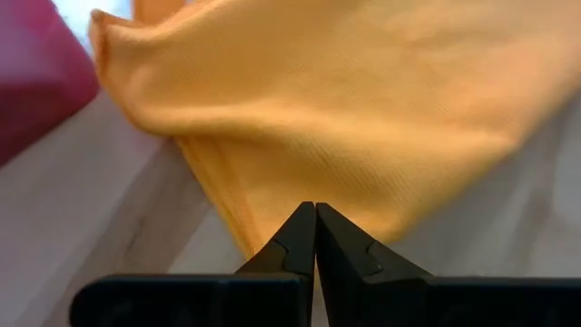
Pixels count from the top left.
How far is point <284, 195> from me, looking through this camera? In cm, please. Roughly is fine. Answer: The camera is 15 centimeters from point <284, 195>.
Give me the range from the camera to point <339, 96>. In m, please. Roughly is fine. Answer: Estimated at 0.17 meters.
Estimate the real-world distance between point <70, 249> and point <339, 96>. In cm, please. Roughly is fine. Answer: Just about 16 centimeters.
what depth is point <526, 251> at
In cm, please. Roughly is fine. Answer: Roughly 15 centimeters.
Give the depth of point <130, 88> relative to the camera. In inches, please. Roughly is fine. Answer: It's roughly 6 inches from the lens.
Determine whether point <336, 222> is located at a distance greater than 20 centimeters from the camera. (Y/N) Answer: N
